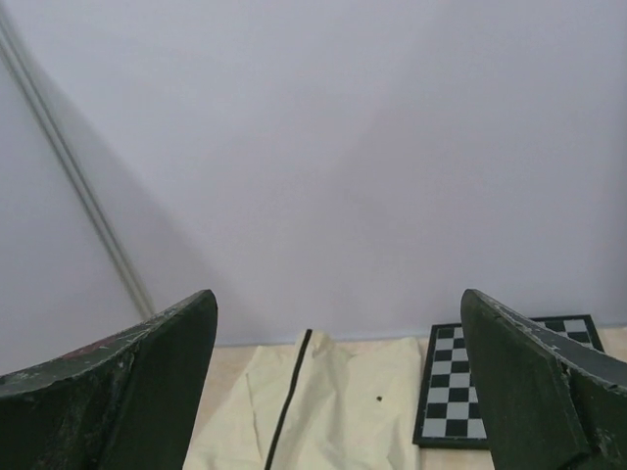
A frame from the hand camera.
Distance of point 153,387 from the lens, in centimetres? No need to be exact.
10cm

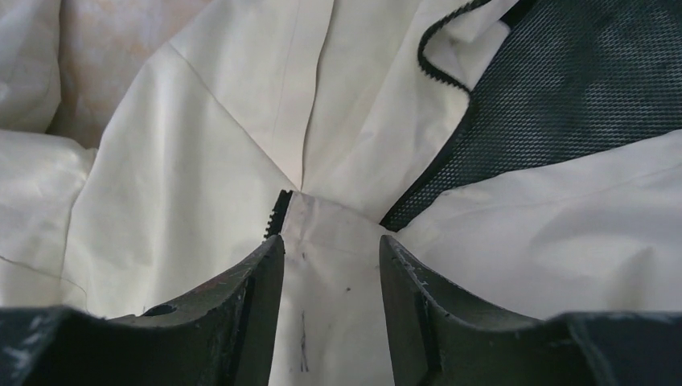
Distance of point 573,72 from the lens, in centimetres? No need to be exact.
21cm

